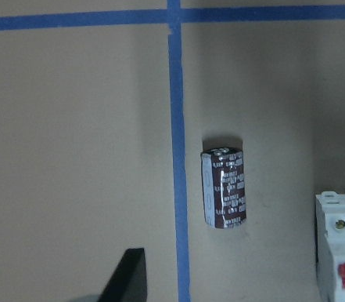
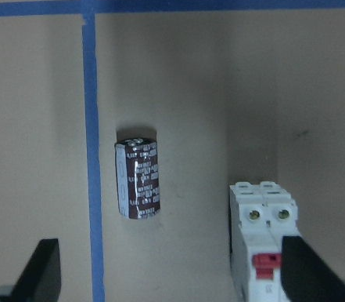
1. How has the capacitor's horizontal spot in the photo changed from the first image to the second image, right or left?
left
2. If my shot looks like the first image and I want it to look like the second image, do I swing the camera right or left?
right
